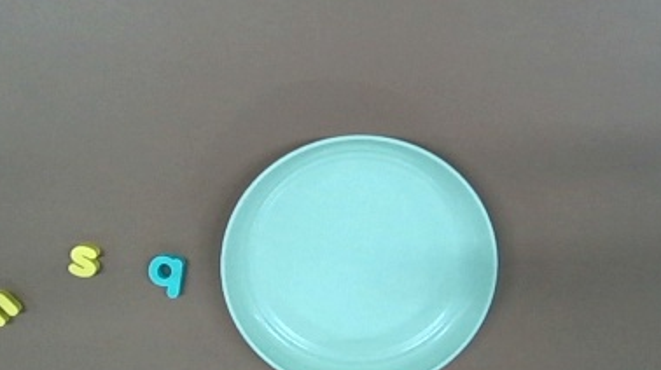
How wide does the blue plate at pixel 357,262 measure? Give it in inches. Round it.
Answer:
8 in
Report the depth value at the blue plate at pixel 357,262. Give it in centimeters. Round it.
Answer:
51 cm
